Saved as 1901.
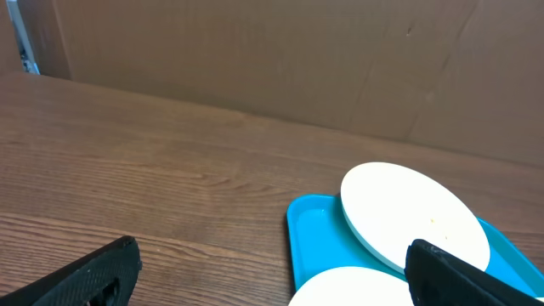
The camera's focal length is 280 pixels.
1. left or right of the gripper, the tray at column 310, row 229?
right
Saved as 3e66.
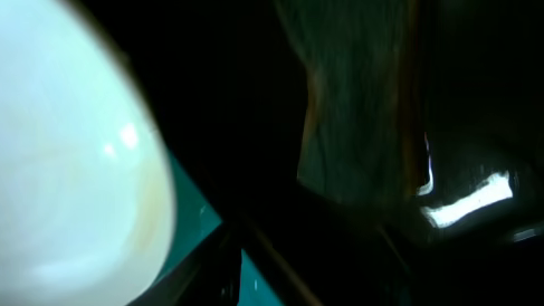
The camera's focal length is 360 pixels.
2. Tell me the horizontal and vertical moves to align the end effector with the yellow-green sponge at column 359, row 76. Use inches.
right by 0.9, up by 0.8
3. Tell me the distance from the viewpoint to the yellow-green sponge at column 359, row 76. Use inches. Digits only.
6.0
